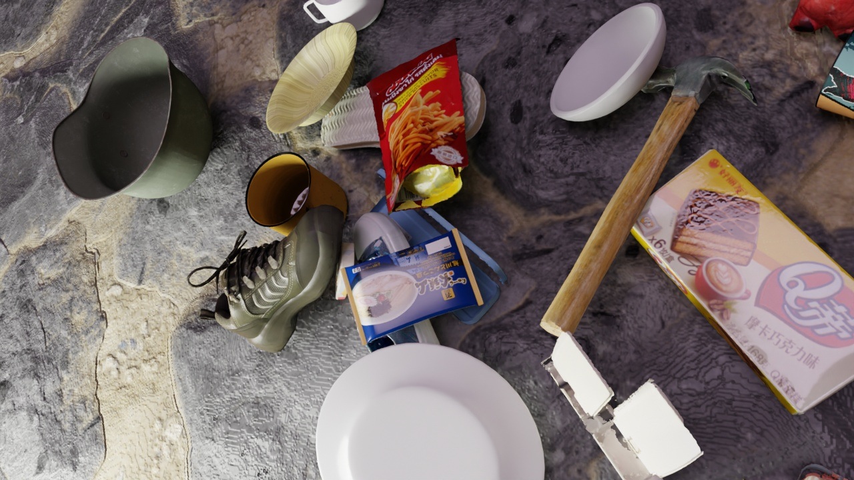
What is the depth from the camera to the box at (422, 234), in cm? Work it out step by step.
Opposite edges: (378, 169), (503, 283)
Actual span across the view ≈ 19.9 cm
Apparent span = √((503 - 378)² + (283 - 169)²) = 169 px
Focal length ≈ 610 px
Depth = focal length · actual span / apparent span = 610 · 19.9 / 169 = 71.8 cm
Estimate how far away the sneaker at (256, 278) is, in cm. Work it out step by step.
Opposite edges: (334, 206), (240, 336)
Actual span across the view ≈ 18.9 cm
Apparent span = √((334 - 240)² + (336 - 206)²) = 160 px
Depth = focal length · actual span / apparent span = 610 · 18.9 / 160 = 72.1 cm
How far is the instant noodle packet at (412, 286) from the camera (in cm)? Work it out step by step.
Opposite edges: (351, 306), (470, 265)
Actual span across the view ≈ 13.4 cm
Apparent span = √((470 - 351)² + (306 - 265)²) = 126 px
Depth = focal length · actual span / apparent span = 610 · 13.4 / 126 = 64.9 cm
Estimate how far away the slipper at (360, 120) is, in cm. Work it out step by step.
Opposite edges: (324, 116), (486, 105)
Actual span across the view ≈ 21.2 cm
Apparent span = √((486 - 324)² + (116 - 105)²) = 162 px
Depth = focal length · actual span / apparent span = 610 · 21.2 / 162 = 79.8 cm
